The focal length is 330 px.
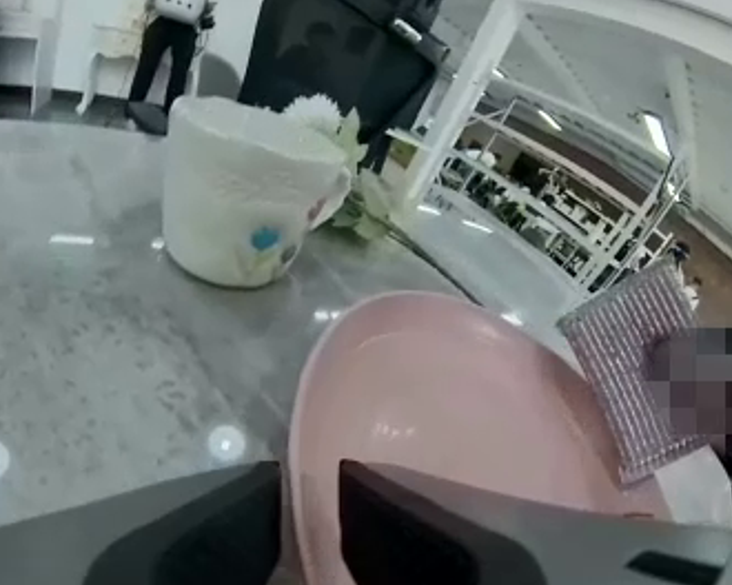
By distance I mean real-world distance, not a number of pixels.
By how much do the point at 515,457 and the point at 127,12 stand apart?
3.432m

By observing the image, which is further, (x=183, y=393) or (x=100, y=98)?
(x=100, y=98)

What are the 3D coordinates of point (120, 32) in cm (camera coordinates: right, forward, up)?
(-184.6, 182.7, 212.8)

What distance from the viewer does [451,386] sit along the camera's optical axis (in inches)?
7.86

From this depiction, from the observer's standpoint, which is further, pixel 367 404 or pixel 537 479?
pixel 537 479

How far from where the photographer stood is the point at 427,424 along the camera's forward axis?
17.1cm

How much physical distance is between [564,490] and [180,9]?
2.955 m

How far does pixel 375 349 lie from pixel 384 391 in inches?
0.92

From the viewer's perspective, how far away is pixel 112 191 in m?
0.204

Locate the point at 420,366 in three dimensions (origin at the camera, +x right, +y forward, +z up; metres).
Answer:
(0.032, 0.195, -0.043)

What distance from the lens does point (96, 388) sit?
0.103 m

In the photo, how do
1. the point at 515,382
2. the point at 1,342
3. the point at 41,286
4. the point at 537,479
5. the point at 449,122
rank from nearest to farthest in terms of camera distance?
1. the point at 1,342
2. the point at 41,286
3. the point at 537,479
4. the point at 515,382
5. the point at 449,122

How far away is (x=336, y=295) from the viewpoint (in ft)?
0.763

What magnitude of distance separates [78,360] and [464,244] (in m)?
0.469

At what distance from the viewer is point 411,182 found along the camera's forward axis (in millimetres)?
3507

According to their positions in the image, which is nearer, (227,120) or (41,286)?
(41,286)

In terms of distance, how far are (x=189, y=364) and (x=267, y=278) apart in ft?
0.248

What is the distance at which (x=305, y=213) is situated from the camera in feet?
0.578

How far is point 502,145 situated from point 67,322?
4.615m

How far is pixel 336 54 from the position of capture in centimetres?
57.1

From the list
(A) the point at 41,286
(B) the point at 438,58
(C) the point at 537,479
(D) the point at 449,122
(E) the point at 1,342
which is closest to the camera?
(E) the point at 1,342

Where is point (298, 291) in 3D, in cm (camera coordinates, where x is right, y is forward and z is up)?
(-4.4, 21.6, 0.1)

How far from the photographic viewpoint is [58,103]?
6.312 ft
